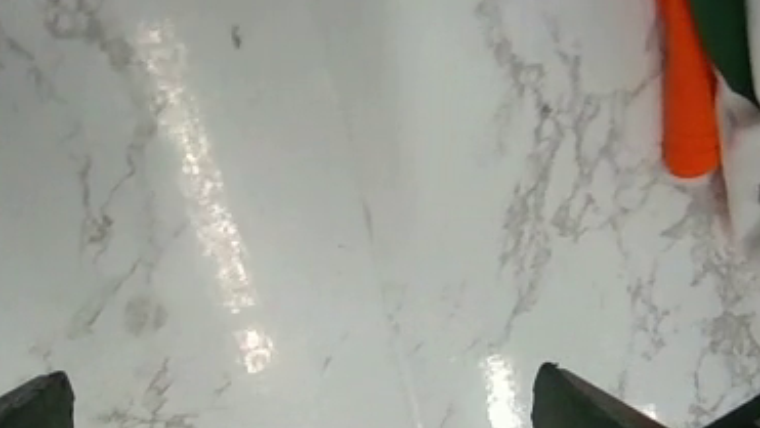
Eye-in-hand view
<question>distance left right from fingers to the cloth at pixel <691, 140>? Report lengths in mm. Answer in a sentence.</question>
<answer>The lateral shift required before the jaws line up with the cloth at pixel <691, 140> is 147 mm right.</answer>
<question>The cloth at pixel <691, 140>: still ahead of the fingertips after they advance 100 mm in the direction they face? (yes/no)</question>
<answer>Yes</answer>
